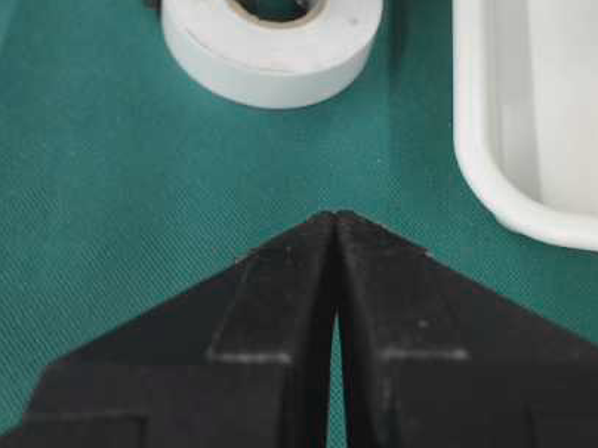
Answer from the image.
Prompt: Which of the white case at 508,192 or the spot at 126,48 is the shorter distance from the camera? Reply in plain English.
Response: The white case at 508,192, by the look of it.

Prompt: how far apart the white tape roll at 273,6 and the white case at 508,192
Reply in plain English.
Response: approx 11.8 cm

Prompt: What's farther from the viewpoint: the spot at 173,317 or the white tape roll at 273,6? Reply in plain English.
Response: The white tape roll at 273,6 is more distant.

Prompt: Depth of the spot at 536,86 from the viewer? Reply in plain English.
Response: Its depth is about 34.3 cm.

Prompt: Do you think the spot at 446,219 or the spot at 453,339 is closer to the camera? Reply in plain English.
Response: Looks like the spot at 453,339.

Prompt: How far does the camera sit from the spot at 530,178? Reply in plain English.
Response: About 32.2 cm.

Prompt: Distance, the spot at 536,86 to the spot at 446,219? Reply in plain English.
Response: Straight line: 6.8 cm.

Prompt: Let me know whether the spot at 567,287 is farther from the camera than 10 cm.
Response: Yep.

